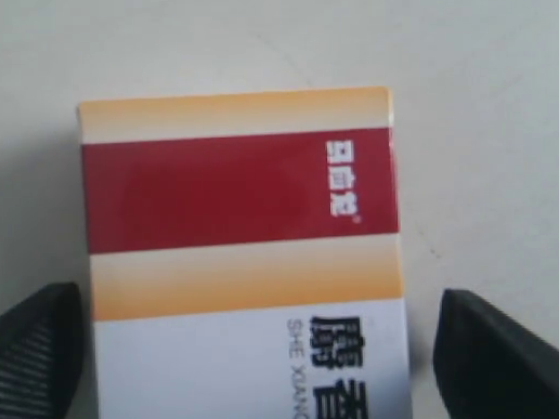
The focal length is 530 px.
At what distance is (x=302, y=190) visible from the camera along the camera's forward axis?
9.9cm

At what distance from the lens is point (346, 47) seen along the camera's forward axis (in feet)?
0.43

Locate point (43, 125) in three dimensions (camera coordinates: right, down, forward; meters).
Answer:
(-0.057, -0.020, 0.126)

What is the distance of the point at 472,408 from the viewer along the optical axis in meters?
0.11

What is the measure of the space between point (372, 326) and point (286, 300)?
0.02m

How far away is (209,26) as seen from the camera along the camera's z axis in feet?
0.42

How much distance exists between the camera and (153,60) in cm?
12.8

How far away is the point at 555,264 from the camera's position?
138 mm

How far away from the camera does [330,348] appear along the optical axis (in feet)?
0.33

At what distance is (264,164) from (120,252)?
1.21 inches

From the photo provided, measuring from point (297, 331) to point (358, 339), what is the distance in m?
0.01

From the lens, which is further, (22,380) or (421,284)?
(421,284)

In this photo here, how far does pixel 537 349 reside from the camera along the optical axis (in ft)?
0.31

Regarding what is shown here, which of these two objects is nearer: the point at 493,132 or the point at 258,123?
the point at 258,123

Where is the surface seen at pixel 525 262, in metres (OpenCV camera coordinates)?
(0.061, 0.013, 0.137)

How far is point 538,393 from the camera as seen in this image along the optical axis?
8.4 cm

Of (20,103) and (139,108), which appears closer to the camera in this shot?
(139,108)

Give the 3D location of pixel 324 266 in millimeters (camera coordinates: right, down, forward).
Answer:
(8, 11, 100)

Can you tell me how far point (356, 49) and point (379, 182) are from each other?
47 mm

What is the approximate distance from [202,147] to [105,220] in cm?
2.2
